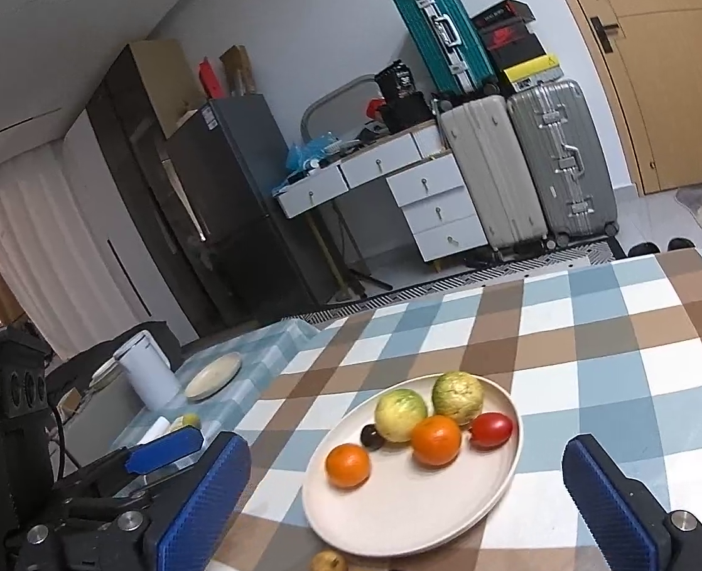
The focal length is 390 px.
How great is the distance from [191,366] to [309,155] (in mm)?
1666

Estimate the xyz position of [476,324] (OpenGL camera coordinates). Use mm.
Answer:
(165, -51, -489)

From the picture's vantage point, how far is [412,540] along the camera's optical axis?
0.240 metres

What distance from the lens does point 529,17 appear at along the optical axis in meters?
1.526

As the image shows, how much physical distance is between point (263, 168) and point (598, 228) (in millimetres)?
2117

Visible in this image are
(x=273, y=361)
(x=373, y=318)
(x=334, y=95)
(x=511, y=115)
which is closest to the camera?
(x=373, y=318)

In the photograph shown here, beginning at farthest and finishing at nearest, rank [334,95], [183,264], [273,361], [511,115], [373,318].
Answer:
1. [183,264]
2. [334,95]
3. [511,115]
4. [273,361]
5. [373,318]

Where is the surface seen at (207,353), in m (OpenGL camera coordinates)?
(-0.574, -0.251, -1.435)

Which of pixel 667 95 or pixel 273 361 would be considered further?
pixel 667 95

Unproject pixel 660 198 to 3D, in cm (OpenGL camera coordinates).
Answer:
(185.8, 61.3, -176.4)

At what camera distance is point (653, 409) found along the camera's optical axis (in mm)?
226

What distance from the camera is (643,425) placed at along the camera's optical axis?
0.721 ft

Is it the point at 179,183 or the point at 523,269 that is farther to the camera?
the point at 179,183

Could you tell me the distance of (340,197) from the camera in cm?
286.4

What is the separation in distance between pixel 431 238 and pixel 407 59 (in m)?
1.272

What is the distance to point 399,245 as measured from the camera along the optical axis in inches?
111.08

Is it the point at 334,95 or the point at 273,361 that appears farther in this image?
the point at 334,95

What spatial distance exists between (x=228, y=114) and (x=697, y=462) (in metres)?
2.812

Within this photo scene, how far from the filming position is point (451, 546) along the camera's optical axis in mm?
222

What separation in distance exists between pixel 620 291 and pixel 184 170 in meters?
2.923

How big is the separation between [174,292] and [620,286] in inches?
143.89

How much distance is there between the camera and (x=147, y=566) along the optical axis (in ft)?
0.179

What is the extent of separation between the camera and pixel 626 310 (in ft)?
1.157
